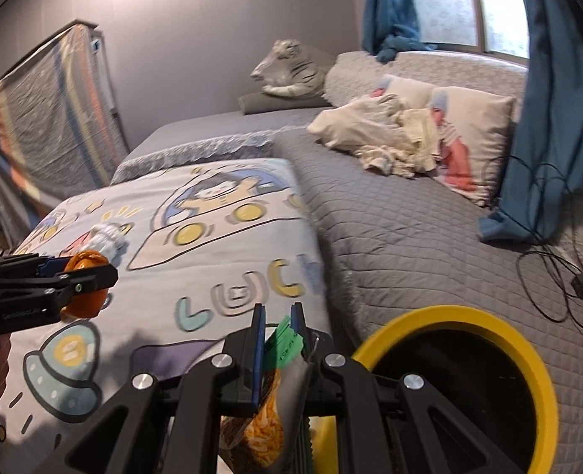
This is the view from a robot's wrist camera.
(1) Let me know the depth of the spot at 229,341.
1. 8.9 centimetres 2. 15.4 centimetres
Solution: 1. 8.9 centimetres
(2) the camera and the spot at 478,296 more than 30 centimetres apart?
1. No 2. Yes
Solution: 2. Yes
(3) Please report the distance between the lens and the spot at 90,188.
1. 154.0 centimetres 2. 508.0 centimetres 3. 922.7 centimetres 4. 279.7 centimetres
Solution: 1. 154.0 centimetres
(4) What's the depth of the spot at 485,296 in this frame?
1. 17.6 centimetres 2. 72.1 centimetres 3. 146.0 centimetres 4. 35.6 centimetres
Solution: 4. 35.6 centimetres
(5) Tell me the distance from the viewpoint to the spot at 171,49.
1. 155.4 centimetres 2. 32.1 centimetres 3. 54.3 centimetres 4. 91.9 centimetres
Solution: 1. 155.4 centimetres
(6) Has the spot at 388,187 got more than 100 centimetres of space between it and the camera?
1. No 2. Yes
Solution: 1. No
